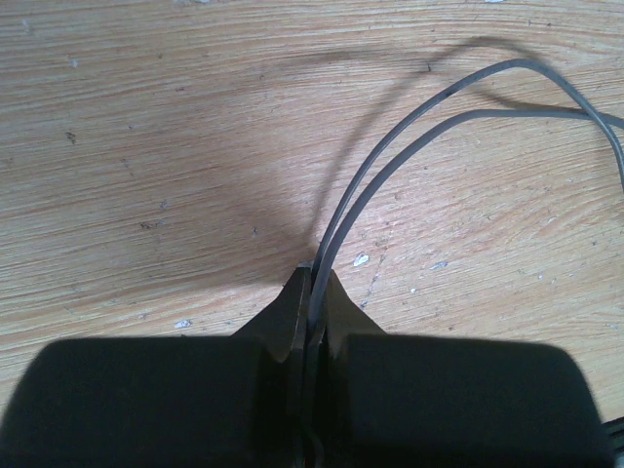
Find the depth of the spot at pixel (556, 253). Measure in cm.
18.8

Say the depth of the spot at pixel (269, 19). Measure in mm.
108

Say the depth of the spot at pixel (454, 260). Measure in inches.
6.8

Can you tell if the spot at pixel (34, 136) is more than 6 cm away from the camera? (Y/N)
Y

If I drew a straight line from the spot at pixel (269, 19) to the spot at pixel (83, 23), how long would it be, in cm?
4.9

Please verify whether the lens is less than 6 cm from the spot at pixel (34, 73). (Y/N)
N

